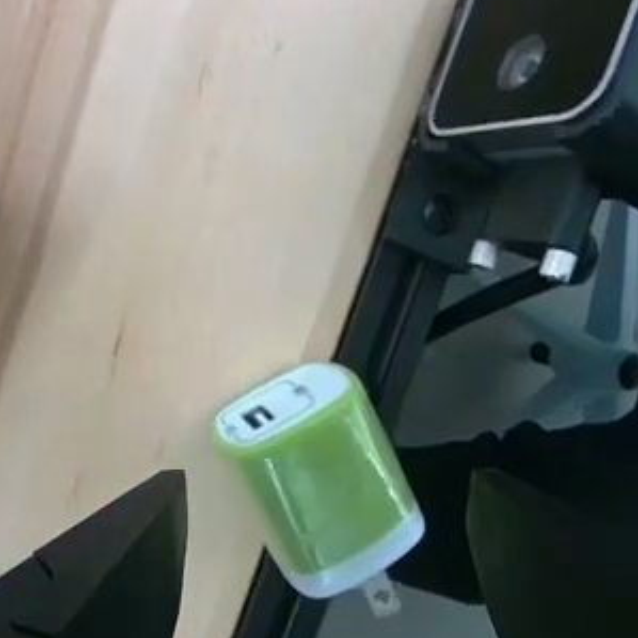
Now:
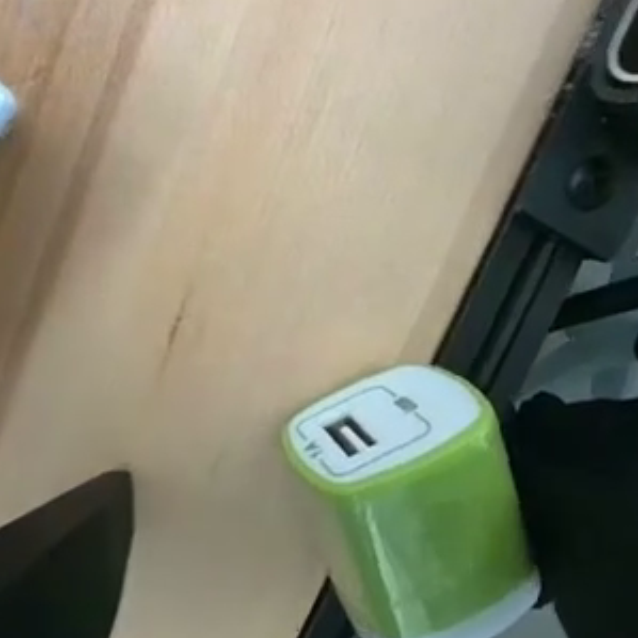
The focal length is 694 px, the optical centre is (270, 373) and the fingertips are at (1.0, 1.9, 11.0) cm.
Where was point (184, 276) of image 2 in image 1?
[120, 307]
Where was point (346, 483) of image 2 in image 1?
[249, 446]
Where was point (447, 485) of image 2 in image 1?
[325, 436]
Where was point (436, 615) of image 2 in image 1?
[337, 547]
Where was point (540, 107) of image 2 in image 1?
[393, 160]
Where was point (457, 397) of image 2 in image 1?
[335, 378]
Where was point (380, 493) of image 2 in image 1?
[276, 453]
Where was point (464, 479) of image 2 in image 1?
[338, 430]
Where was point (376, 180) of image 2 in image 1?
[266, 223]
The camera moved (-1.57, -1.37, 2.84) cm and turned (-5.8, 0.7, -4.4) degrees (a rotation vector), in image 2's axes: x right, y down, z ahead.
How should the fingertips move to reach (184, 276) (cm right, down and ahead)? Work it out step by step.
Match in image 1: (120, 307)
Lens distortion: small
Corrected for the turn = (120, 307) rotated by (5.8, -0.7, 4.4) degrees = (117, 223)
Parallax in x = 117 - 184 = -67 px
Pixels from centre = 117 - 270 = -153 px
Depth = (focal length * move right - pixels from centre * move ahead) / parallax = (694 * (-1.57) - (-153) * 2.84) / (-67) = (-1089.58 - (-434.52)) / (-67) = -655.06 / (-67) = 9.8 cm
Right of the camera = (x - centre x) * depth / focal length = (184 - 270) * 9.8 / 694 = -1.2 cm
Down from the camera = (y - centre y) * depth / focal length = (276 - 373) * 9.8 / 694 = -1.4 cm
From the fingertips = (right, down, depth) - fingertips = (-1.2, -1.4, 9.8) - (1.0, 1.9, 11.0) = (-2.2, -3.3, -1.2) cm
Between the fingers? no
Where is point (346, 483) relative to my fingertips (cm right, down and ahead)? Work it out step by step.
Match in image 1: (249, 446)
Lens distortion: small
Corrected for the turn = (249, 446) rotated by (5.8, -0.7, 4.4) degrees = (238, 373)
Parallax in y = 373 - 483 = -110 px
Pixels from centre = 373 - 373 = 0 px
Depth = (focal length * move down - pixels from centre * move ahead) / parallax = (694 * (-1.37) - 0 * 2.84) / (-110) = (-950.78 - 0) / (-110) = -950.78 / (-110) = 8.6 cm
Right of the camera = (x - centre x) * depth / focal length = (346 - 270) * 8.6 / 694 = 0.9 cm
Down from the camera = (y - centre y) * depth / focal length = (483 - 373) * 8.6 / 694 = 1.4 cm
From the fingertips = (right, down, depth) - fingertips = (0.9, 1.4, 8.6) - (1.0, 1.9, 11.0) = (-0.1, -0.5, -2.4) cm
Between the fingers? maybe
